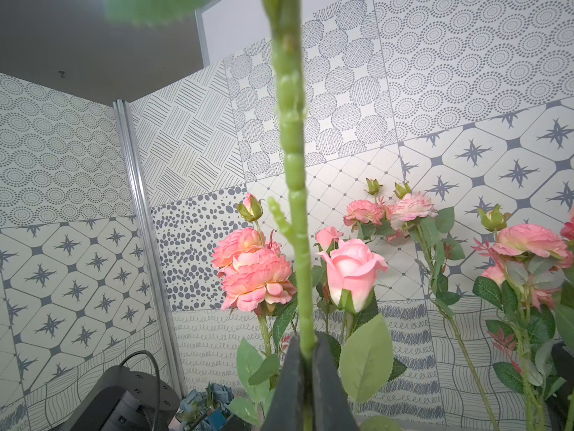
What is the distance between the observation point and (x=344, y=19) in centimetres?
54.8

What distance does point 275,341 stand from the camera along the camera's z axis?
0.232 m

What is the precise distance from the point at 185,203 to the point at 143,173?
7.82 inches

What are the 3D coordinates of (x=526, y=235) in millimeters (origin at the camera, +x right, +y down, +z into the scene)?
(291, 22, 271)

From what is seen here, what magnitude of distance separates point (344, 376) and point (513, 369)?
265 millimetres

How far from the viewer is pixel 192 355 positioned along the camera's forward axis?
0.841 meters

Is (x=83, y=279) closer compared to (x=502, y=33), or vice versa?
(x=502, y=33)

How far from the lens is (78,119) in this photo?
72.0cm

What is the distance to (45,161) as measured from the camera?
2.106 ft

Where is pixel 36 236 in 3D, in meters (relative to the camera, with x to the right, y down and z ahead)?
(-0.586, 0.046, 0.610)

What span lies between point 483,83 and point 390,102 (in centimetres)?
17.7

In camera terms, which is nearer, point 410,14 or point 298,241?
point 298,241

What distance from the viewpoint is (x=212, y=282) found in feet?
2.548

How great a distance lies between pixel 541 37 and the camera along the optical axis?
41.0cm

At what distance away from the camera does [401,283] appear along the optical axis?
1.808 ft

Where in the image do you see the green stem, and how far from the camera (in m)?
(294, 186), 0.068 m

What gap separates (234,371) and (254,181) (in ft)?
1.813

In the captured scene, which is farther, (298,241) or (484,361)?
(484,361)
